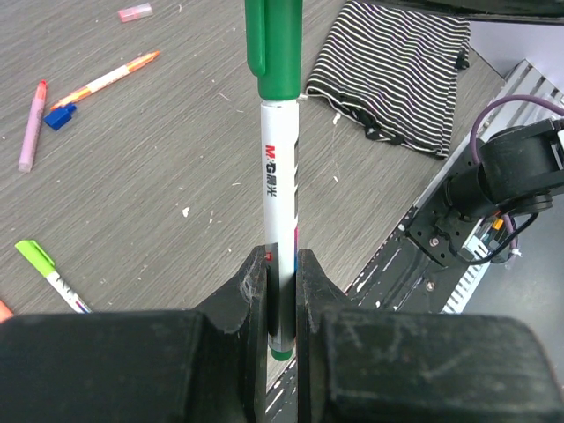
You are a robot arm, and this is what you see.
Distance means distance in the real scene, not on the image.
From the point at column 357, row 253, how far is the point at column 484, row 25?
Answer:
46.7 cm
Need the closer of the point at column 484, row 25 and the point at column 347, row 120 to the camera.
Answer:
The point at column 347, row 120
Looking at this photo, what's the depth of the point at column 258, row 159?
Answer:
41.2 cm
